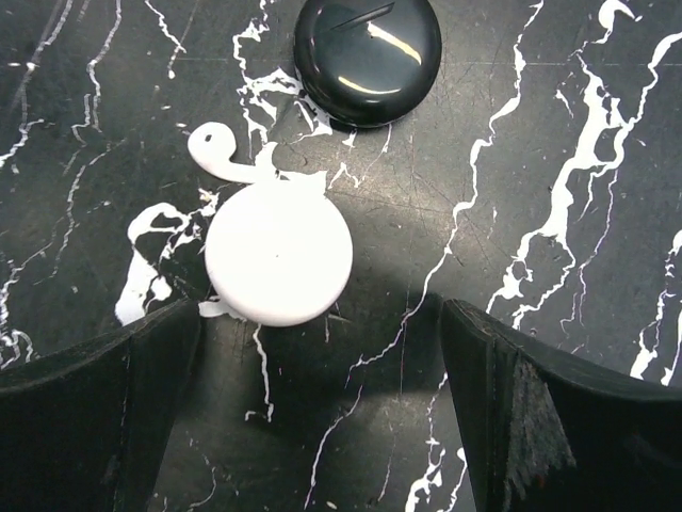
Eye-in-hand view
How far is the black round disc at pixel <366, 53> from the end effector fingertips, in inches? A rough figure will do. 3
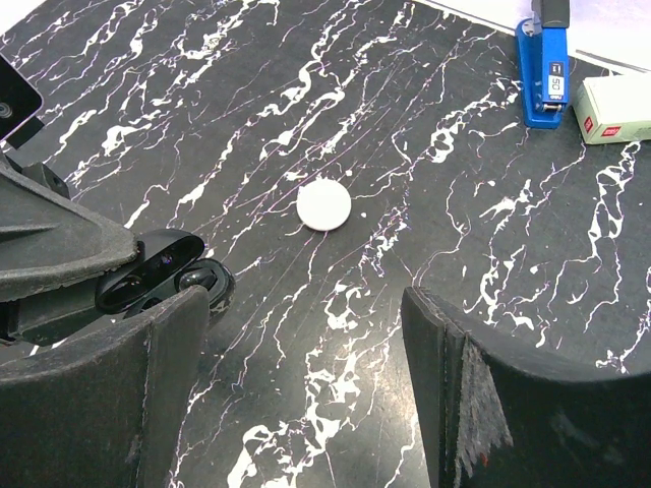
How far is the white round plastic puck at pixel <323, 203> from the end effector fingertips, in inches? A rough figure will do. 9
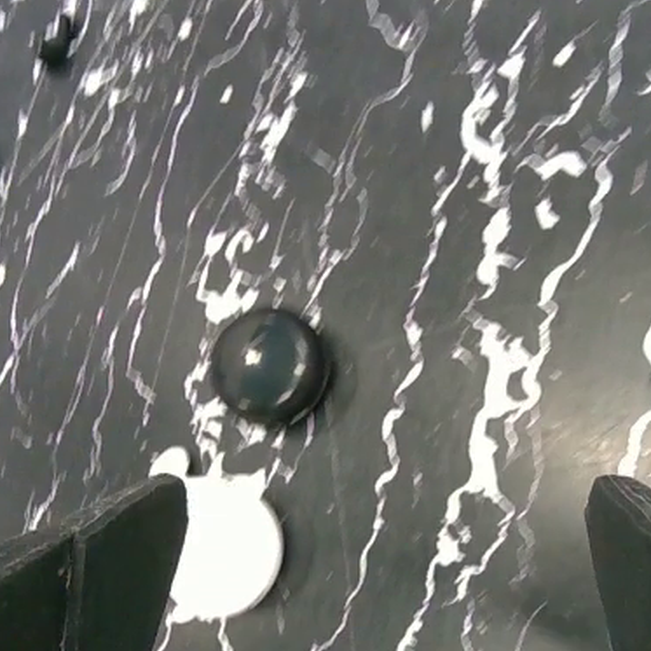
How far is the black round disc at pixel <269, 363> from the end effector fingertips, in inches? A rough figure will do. 5
